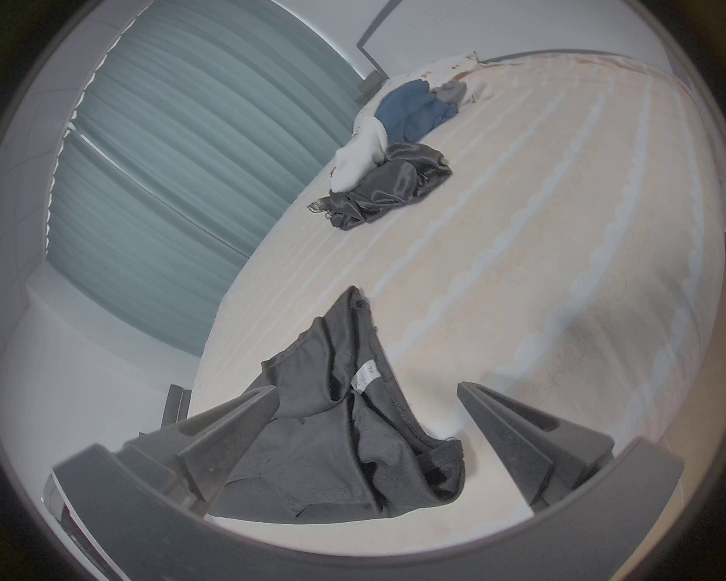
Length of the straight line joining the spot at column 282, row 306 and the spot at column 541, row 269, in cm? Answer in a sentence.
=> As the crow flies, the spot at column 282, row 306 to the spot at column 541, row 269 is 40.8 centimeters.
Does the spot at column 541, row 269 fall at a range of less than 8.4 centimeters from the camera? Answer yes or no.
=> No
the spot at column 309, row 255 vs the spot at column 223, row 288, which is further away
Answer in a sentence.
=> Comparing the spot at column 309, row 255 with the spot at column 223, row 288, the object at greater depth is the spot at column 223, row 288.
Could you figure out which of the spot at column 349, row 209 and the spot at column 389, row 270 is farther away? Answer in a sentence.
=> Out of the spot at column 349, row 209 and the spot at column 389, row 270, the one further from the camera is the spot at column 349, row 209.
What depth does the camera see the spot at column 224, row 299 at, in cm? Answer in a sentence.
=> From the lens, the spot at column 224, row 299 is about 130.6 centimeters away.
